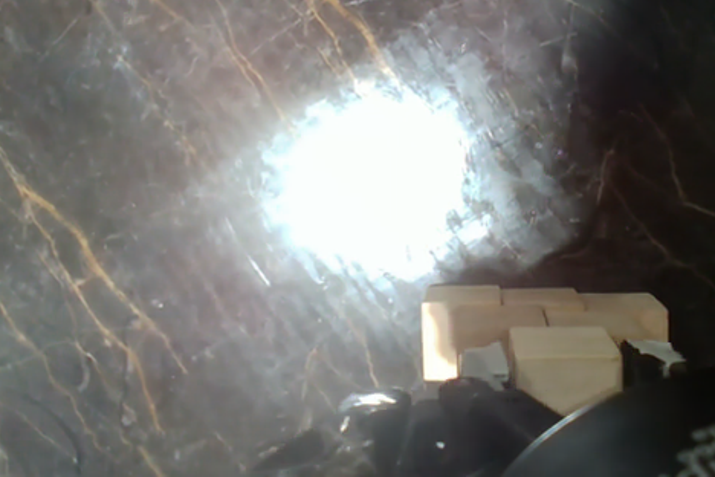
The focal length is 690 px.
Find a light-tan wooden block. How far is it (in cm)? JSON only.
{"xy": [552, 298], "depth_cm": 25.8}
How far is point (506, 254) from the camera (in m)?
0.281
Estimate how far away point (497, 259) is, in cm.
28.2
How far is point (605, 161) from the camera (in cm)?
27.5
